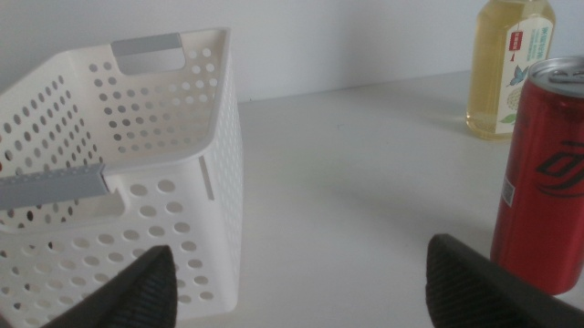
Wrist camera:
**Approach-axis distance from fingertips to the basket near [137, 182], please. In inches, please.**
approximately 4 in

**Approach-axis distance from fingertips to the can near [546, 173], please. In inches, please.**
approximately 5 in

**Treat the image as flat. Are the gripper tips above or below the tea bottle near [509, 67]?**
below

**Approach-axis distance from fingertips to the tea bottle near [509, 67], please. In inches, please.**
approximately 12 in

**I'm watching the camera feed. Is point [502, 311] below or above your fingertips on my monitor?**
below

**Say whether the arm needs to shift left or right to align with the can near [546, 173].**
right

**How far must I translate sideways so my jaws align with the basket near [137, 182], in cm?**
9 cm to the left

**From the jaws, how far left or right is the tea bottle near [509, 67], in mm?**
211 mm to the right

